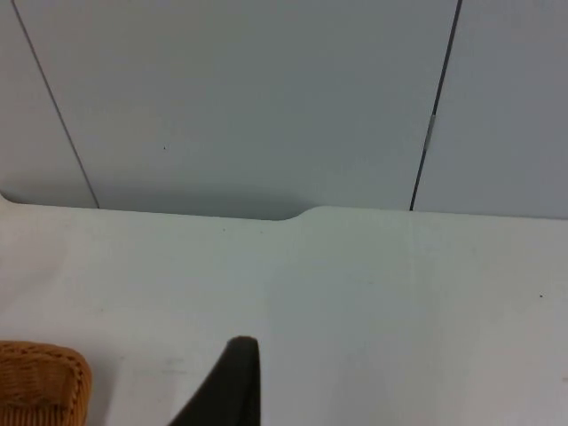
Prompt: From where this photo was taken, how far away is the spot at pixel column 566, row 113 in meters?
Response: approx. 0.533m

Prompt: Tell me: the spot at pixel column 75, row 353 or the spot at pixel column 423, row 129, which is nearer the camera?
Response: the spot at pixel column 75, row 353

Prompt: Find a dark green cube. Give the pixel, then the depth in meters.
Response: This photo doesn't show any dark green cube.

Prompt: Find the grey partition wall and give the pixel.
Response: column 267, row 106

